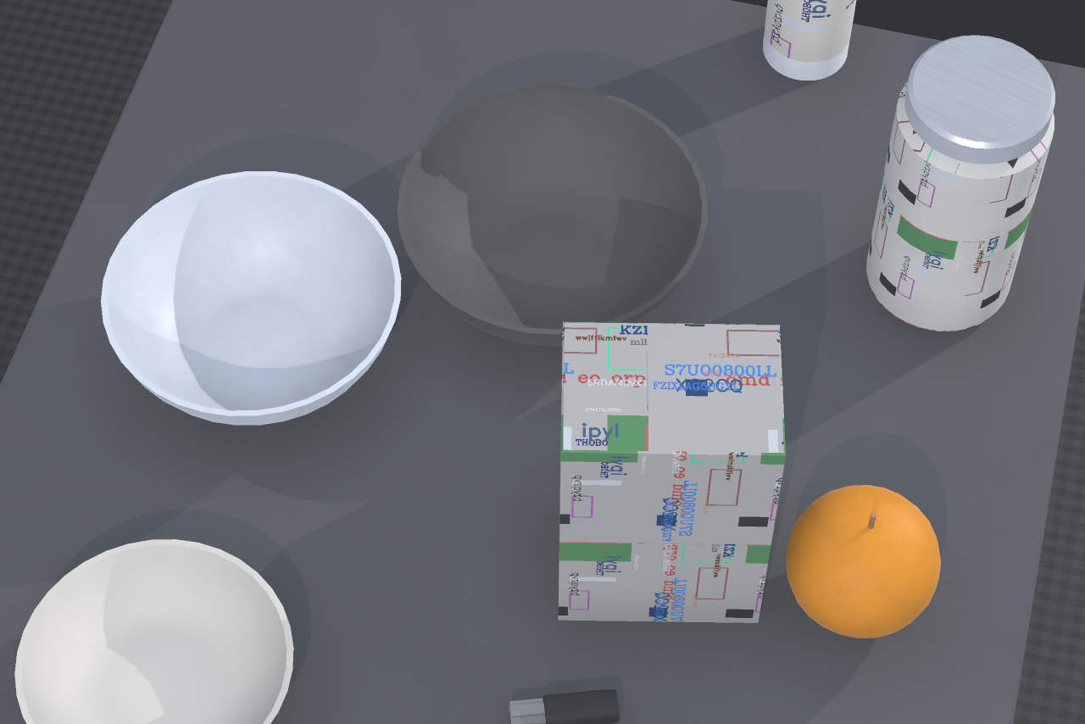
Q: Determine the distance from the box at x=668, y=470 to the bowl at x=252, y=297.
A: Close to 296 mm.
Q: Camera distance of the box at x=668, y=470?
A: 1002 mm.
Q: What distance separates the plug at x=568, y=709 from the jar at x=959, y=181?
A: 295 mm or so.
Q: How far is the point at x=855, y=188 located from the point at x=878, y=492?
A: Just about 223 mm.
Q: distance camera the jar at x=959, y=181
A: Roughly 1099 mm from the viewpoint.
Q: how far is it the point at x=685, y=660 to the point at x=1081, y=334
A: Looks like 1150 mm.
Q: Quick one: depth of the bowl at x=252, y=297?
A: Depth: 1210 mm.
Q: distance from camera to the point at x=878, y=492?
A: 1086 mm.
